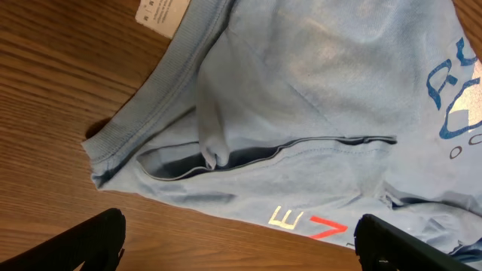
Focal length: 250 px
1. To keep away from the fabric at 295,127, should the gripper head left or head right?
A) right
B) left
B) left
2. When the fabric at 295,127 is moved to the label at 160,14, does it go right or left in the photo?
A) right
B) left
B) left
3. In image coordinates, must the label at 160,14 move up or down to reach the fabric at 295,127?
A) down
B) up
A) down
